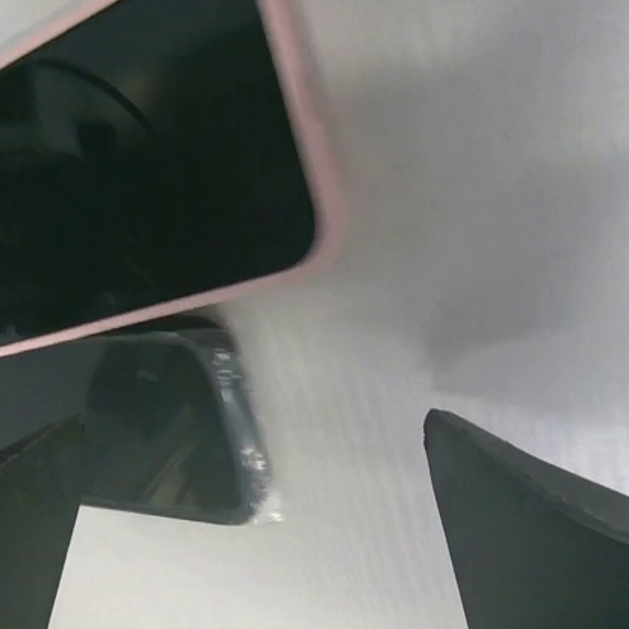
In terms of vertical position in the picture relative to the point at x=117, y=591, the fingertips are further up.
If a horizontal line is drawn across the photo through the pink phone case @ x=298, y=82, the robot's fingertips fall below it.
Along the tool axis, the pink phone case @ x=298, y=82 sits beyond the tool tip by 0.053 m.
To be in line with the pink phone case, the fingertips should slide 0.010 m right.
